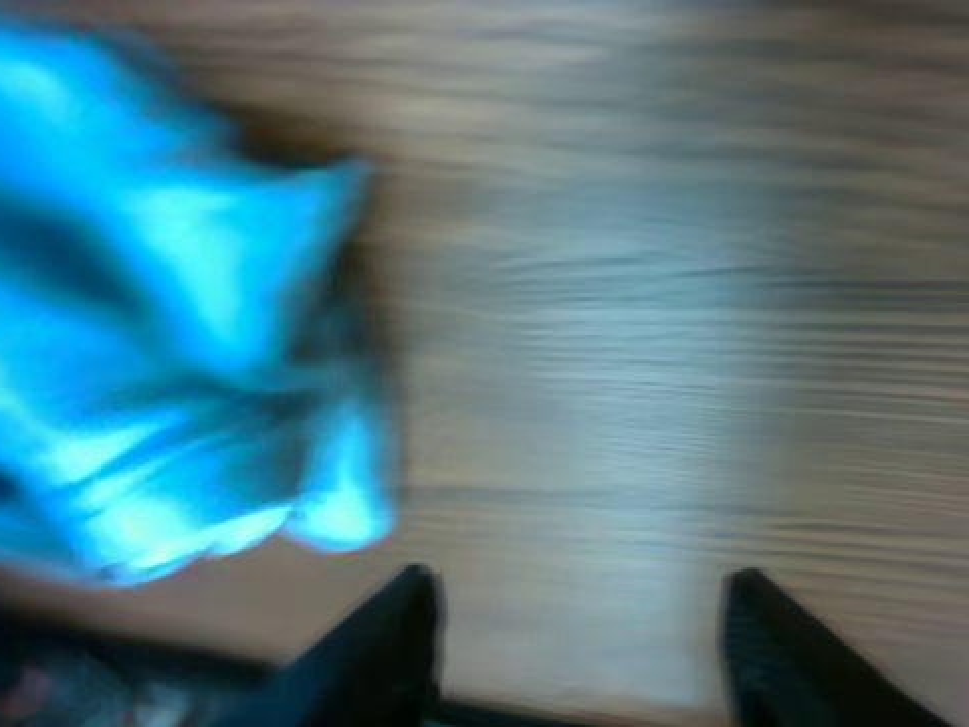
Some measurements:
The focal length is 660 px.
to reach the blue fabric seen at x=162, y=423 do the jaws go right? no
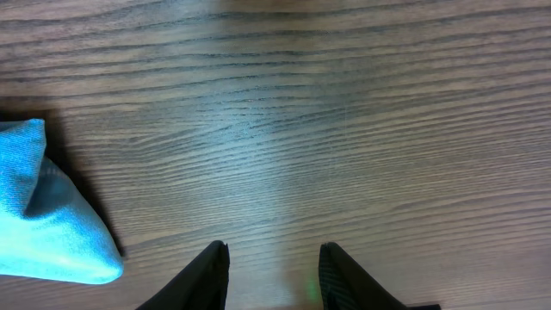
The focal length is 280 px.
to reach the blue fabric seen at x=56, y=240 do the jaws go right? no
